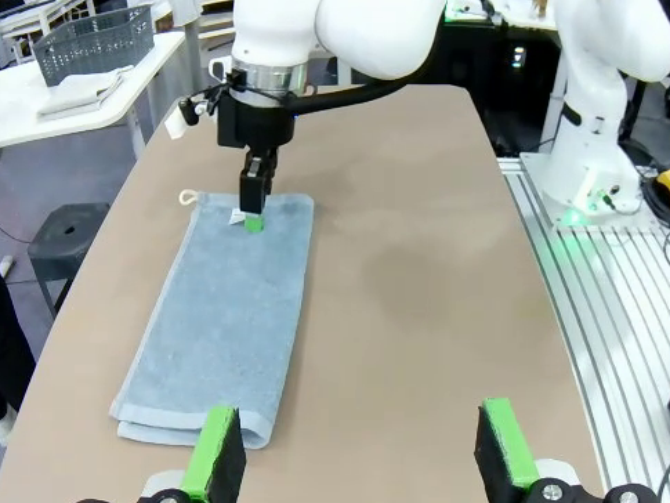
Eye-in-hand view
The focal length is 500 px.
From the lens, the spot at pixel [180, 441] is about 0.438 meters away.
From the lens, the spot at pixel [427, 126] is about 0.844 meters away.
From the lens, the basket at [93, 46] is about 1.118 meters away.
From the lens, the spot at pixel [191, 335] is about 0.531 meters away.
From the lens, the spot at pixel [446, 192] is about 0.701 meters away.
From the lens, the spot at pixel [97, 227] is about 1.442 meters away.
Between the spot at pixel [43, 249] and the spot at pixel [446, 31], the nearer to the camera turns out to be the spot at pixel [43, 249].
The spot at pixel [43, 249] and the basket at [93, 46] are 0.644 meters apart.
